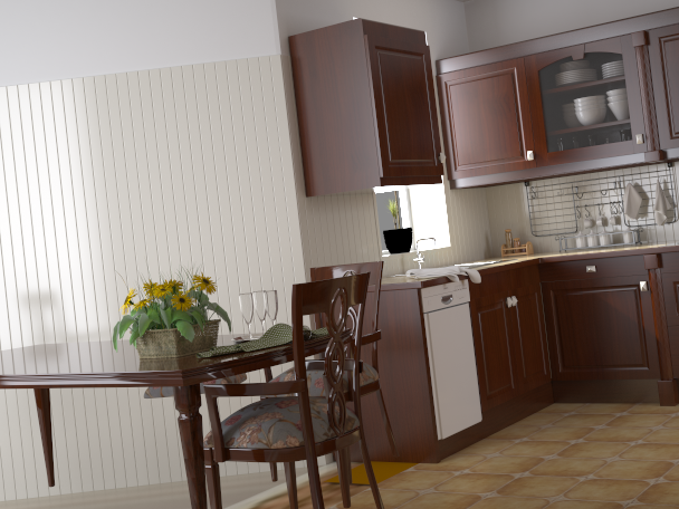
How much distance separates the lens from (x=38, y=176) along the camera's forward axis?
4787 mm

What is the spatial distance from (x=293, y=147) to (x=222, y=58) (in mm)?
542

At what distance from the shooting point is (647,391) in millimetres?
5100

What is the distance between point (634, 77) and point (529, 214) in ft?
3.95

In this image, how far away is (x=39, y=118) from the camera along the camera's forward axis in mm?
4774

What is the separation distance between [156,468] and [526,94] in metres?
2.78

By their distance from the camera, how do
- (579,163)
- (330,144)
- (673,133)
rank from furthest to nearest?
(579,163) → (673,133) → (330,144)

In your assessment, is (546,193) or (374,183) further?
(546,193)

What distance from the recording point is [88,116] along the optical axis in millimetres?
4755

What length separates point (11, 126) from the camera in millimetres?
4787

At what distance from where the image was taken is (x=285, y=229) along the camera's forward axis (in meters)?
4.69

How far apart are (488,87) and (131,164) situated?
6.90ft

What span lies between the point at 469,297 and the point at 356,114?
3.40 ft

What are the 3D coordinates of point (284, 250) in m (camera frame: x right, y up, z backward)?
(-0.26, 0.02, -4.70)

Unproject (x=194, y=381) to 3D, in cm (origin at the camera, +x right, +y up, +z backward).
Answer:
(-37, -32, -258)

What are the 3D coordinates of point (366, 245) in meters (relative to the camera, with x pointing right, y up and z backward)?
(0.14, 0.05, -5.11)

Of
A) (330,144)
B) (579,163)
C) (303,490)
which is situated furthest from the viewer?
(579,163)

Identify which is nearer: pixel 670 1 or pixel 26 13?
pixel 26 13

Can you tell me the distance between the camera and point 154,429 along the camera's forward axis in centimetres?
477

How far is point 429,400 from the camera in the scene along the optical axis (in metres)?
4.40

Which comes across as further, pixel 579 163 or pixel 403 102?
pixel 579 163

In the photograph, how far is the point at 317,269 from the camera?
393cm

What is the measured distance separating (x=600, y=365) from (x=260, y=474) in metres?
1.89
